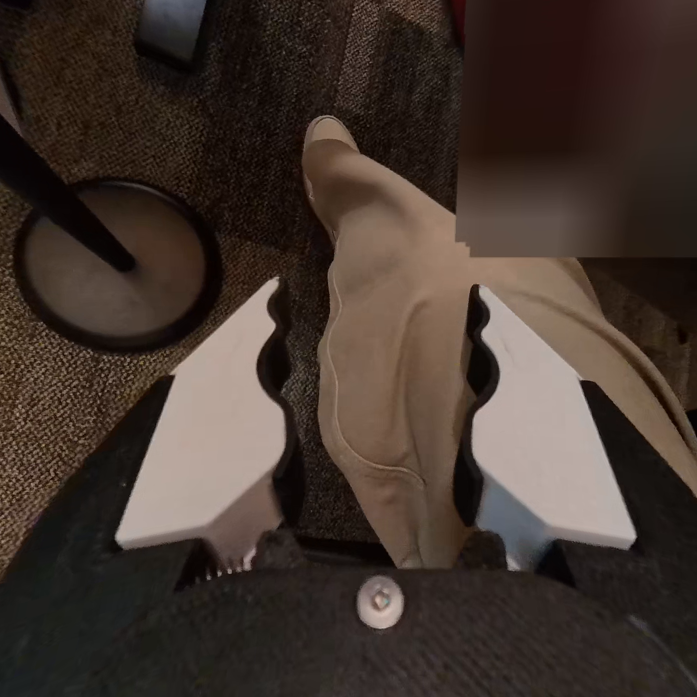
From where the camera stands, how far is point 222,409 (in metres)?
0.09

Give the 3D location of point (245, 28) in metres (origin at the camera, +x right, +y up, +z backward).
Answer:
(-0.163, 0.520, -0.645)

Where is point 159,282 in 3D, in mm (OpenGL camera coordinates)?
(-267, 96, -603)

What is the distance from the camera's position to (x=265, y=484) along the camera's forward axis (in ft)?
0.23

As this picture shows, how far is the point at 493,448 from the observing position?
7.4 cm

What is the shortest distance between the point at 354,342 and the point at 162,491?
178mm

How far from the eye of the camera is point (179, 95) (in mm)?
620

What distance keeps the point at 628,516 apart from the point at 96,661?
75 millimetres

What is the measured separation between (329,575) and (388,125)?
31.66 inches

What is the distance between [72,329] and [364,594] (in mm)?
642

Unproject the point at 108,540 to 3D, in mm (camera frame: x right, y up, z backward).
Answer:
(-35, -28, -66)

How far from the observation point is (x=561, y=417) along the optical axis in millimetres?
78

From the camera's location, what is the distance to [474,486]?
73 millimetres

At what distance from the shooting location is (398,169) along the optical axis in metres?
0.73

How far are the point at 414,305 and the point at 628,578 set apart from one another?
0.553 feet

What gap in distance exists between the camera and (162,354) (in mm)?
624

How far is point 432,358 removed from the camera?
190 millimetres

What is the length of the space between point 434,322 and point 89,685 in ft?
0.57
